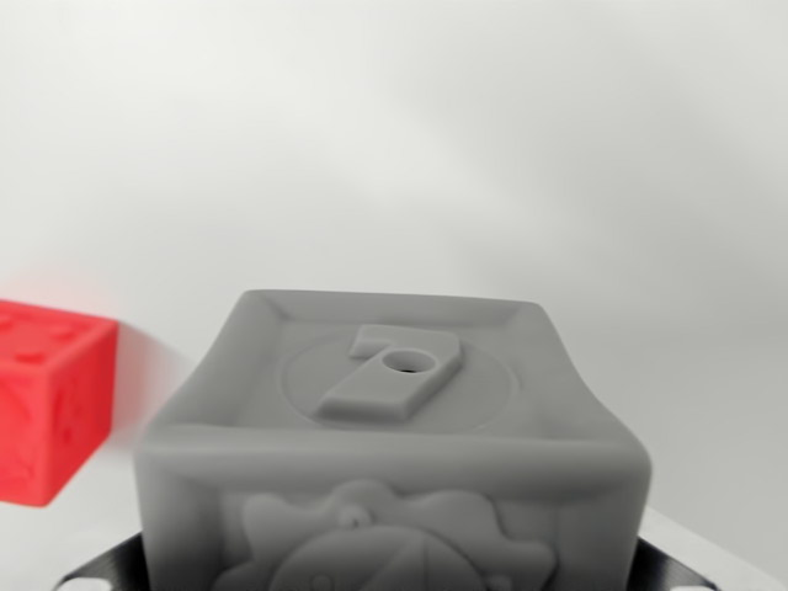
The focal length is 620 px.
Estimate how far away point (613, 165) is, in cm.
23.8
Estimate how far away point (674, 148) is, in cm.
23.7
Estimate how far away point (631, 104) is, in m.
0.232
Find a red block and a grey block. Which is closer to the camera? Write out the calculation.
Red block: pixel (56, 353), depth ≈ 22.0 cm
Grey block: pixel (389, 415), depth ≈ 7.8 cm
Depths: 7.8 < 22.0
Answer: grey block
